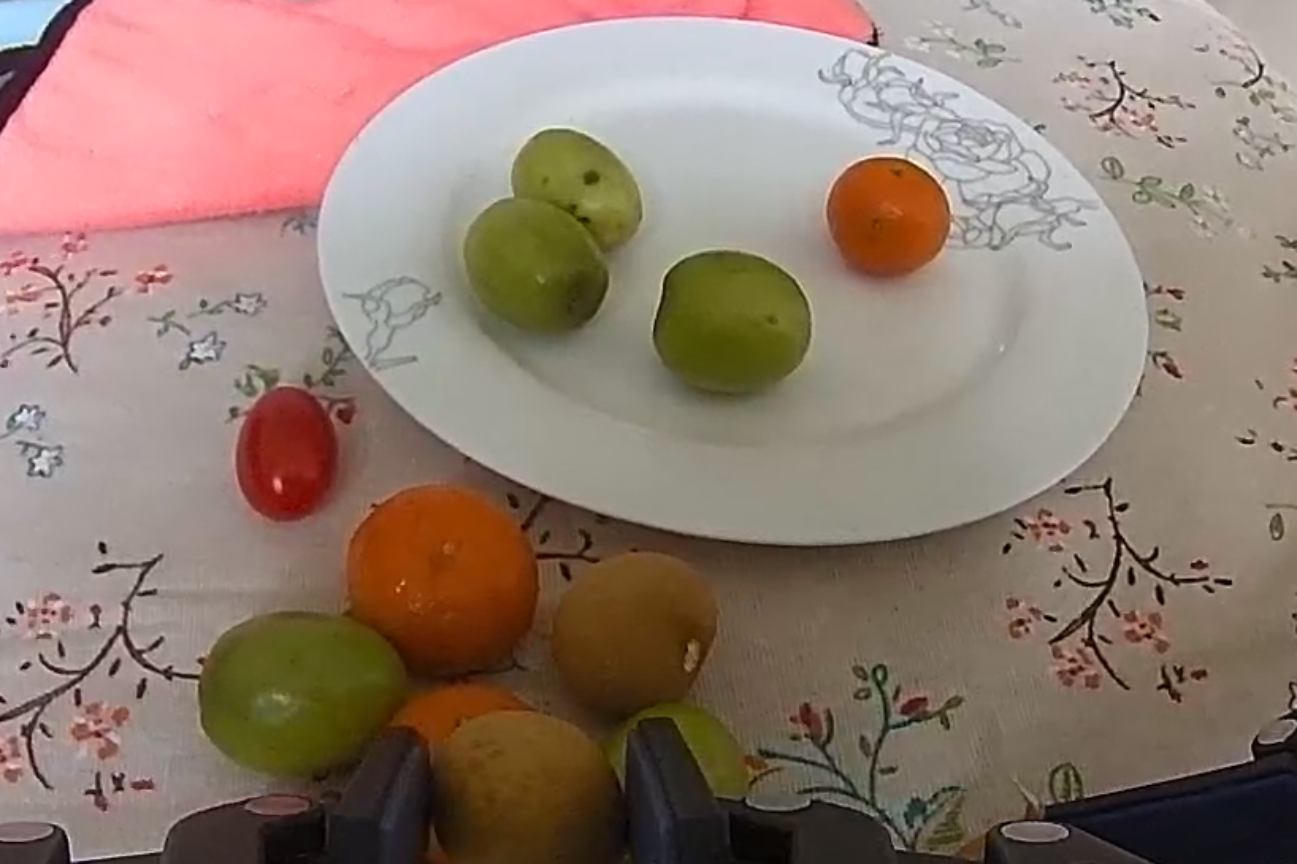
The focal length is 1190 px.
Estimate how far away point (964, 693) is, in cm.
20.6
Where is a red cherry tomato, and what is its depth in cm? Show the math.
Location: (287, 454)
Endpoints: (235, 454), (338, 454)
Apparent span = 338 − 235 = 103 px
Real span ≈ 2.1 cm
Depth = focal length × real span ÷ apparent span = 1190 × 2.1 ÷ 103 = 24.3 cm
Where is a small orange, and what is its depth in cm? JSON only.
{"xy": [887, 216], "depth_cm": 26.5}
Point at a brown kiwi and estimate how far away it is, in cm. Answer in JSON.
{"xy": [525, 810], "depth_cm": 14.5}
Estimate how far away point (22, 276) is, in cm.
29.3
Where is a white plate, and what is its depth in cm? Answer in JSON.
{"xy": [1013, 470], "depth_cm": 22.7}
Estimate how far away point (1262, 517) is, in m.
0.234
